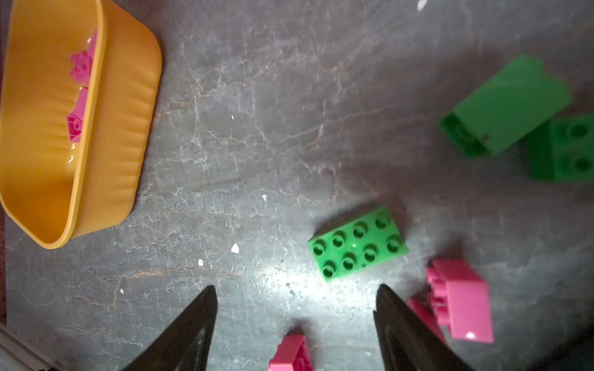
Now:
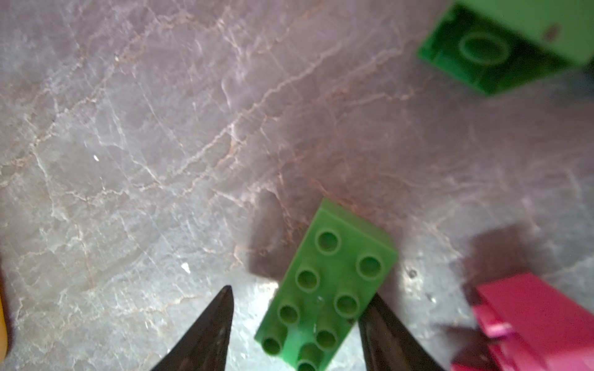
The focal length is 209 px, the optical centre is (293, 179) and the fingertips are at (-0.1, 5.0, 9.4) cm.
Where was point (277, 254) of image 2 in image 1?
[323, 206]
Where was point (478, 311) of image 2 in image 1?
[427, 270]
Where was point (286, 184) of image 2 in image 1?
[342, 169]
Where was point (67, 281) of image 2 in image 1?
[185, 183]
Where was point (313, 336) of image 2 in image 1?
[341, 259]
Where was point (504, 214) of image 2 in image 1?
[459, 224]
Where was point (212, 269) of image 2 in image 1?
[280, 203]
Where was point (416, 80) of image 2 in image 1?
[433, 136]
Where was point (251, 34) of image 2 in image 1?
[350, 81]
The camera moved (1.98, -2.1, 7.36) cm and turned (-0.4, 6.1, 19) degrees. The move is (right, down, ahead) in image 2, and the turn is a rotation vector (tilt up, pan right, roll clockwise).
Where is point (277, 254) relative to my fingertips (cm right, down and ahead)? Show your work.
Match in image 1: (323, 206)
Lens distortion: small
Corrected for the turn = (323, 206) rotated by (0.4, -6.1, -19) degrees = (308, 197)
Shift in y = 197 - 254 = -57 px
Pixels from centre = 197 - 179 = 18 px
Depth = (focal length · move down - pixels from centre · move ahead) / shift = (209 · (-2.1) - 18 · 7.36) / (-57) = (-438.9 - 132.48) / (-57) = -571.38 / (-57) = 10.0 cm
Right of the camera ≈ -0.7 cm
Down from the camera ≈ 3.3 cm
From the fingertips = (right, down, depth) - fingertips = (-0.7, 3.3, 10.0) - (-0.1, 5.0, 9.4) = (-0.6, -1.7, 0.6) cm
Would closing now pinch that exact spot? maybe
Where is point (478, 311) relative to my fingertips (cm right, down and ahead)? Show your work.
Match in image 1: (427, 270)
Lens distortion: small
Corrected for the turn = (427, 270) rotated by (0.4, -6.1, -19) degrees = (418, 221)
Shift in y = 221 - 311 = -90 px
Pixels from centre = 221 - 179 = 42 px
Depth = (focal length · move down - pixels from centre · move ahead) / shift = (209 · (-2.1) - 42 · 7.36) / (-90) = (-438.9 - 309.12) / (-90) = -748.02 / (-90) = 8.3 cm
Right of the camera ≈ 7.4 cm
Down from the camera ≈ 4.9 cm
From the fingertips = (right, down, depth) - fingertips = (7.4, 4.9, 8.3) - (-0.1, 5.0, 9.4) = (7.5, -0.1, -1.1) cm
Would closing now pinch that exact spot? no
